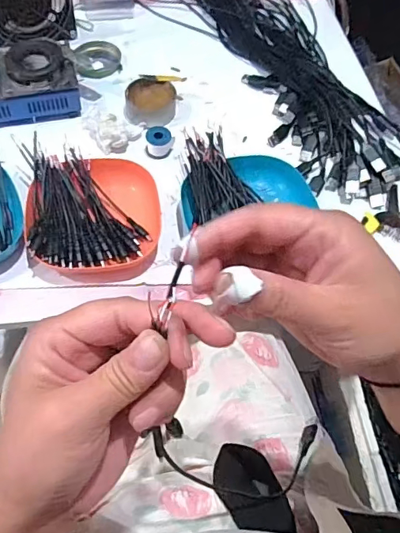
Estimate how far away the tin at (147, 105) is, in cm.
59.2
